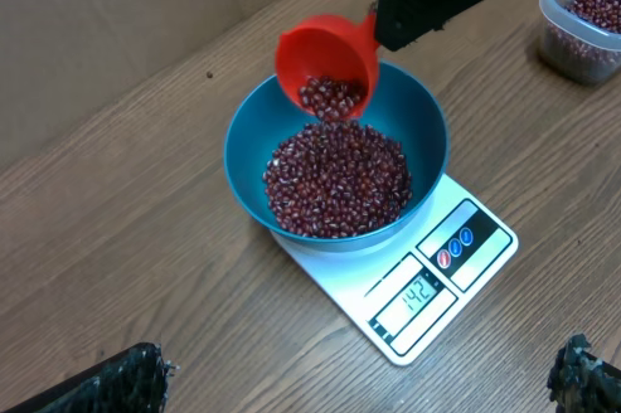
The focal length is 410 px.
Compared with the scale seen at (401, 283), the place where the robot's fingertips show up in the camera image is lower.
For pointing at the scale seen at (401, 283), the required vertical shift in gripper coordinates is down.
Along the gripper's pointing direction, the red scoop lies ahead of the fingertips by 19.0 cm.
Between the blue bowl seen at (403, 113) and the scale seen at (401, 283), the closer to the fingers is the scale.
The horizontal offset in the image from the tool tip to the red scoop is 2.1 cm left.
